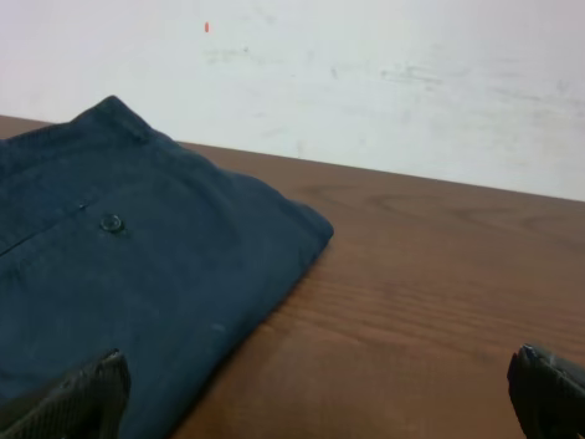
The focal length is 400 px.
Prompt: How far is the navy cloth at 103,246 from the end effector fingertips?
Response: 20.9 cm.

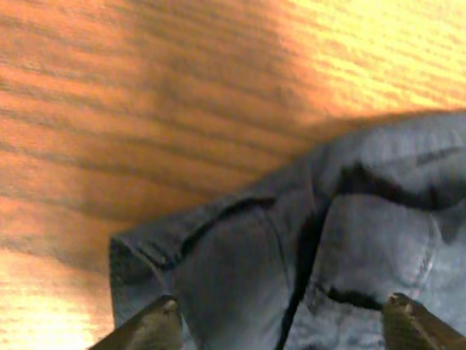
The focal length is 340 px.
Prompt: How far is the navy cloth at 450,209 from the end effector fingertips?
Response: 12.1 cm.

